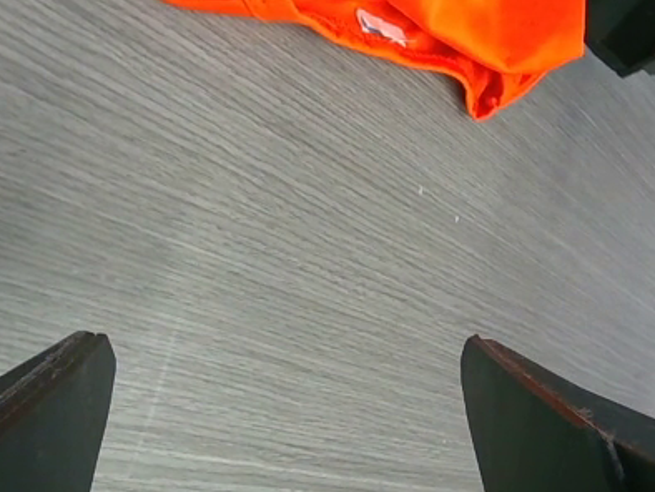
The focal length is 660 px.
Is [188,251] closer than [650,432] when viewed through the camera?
No

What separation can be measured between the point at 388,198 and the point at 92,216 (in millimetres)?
144

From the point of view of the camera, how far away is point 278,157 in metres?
0.26

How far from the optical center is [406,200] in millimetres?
318

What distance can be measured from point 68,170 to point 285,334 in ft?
0.37

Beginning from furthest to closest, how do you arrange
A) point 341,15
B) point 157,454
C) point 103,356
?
point 341,15 → point 157,454 → point 103,356

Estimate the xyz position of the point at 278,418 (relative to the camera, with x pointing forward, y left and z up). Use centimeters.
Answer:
(27.7, 2.1, -7.4)

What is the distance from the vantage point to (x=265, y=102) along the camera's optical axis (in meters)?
0.26

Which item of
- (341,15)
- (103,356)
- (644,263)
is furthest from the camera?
(644,263)

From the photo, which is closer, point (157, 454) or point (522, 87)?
point (157, 454)

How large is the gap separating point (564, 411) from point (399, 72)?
23.3 centimetres

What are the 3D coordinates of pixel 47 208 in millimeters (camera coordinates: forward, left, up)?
(201, 88, 12)

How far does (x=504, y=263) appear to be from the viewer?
0.38 m

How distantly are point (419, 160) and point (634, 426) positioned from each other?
0.784 ft

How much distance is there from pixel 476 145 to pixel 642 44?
10.3cm

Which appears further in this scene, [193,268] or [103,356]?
[193,268]

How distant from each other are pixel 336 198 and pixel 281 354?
71mm

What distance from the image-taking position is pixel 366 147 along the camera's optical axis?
0.29 m

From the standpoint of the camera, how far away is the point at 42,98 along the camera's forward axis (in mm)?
197

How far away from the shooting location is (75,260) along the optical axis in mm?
209

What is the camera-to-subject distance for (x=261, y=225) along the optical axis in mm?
260

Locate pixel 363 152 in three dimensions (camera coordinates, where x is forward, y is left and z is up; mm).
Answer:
(294, -16, 42)

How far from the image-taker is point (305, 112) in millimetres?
268
